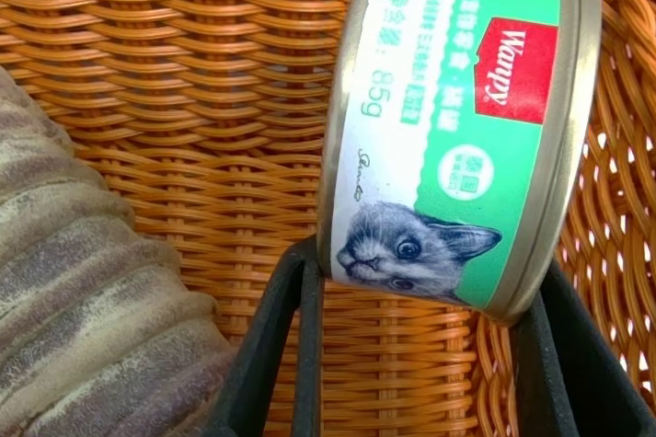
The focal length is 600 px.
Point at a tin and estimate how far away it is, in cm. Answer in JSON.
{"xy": [454, 131], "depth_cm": 9.9}
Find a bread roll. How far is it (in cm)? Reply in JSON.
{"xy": [4, 306], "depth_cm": 14.3}
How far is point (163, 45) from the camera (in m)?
0.181
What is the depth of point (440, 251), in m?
0.107
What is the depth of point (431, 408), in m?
0.195
